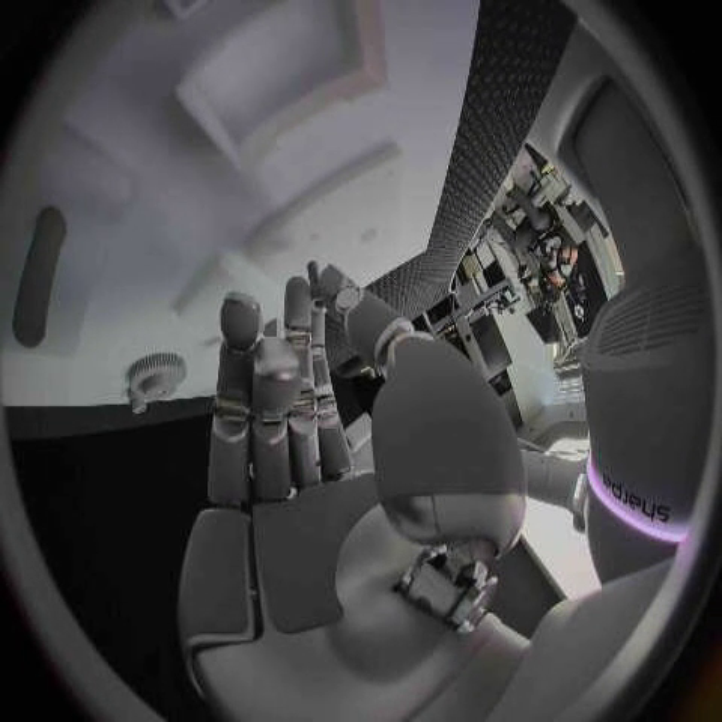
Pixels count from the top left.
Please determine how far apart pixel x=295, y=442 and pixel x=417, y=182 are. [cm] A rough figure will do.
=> about 17 centimetres
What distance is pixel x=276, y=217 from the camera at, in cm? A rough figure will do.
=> about 11 centimetres
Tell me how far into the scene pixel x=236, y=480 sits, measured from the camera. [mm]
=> about 70 millimetres
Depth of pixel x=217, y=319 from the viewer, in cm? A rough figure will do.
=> about 16 centimetres
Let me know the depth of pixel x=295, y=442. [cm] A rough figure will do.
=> about 9 centimetres
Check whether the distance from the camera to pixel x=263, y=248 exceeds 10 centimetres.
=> yes
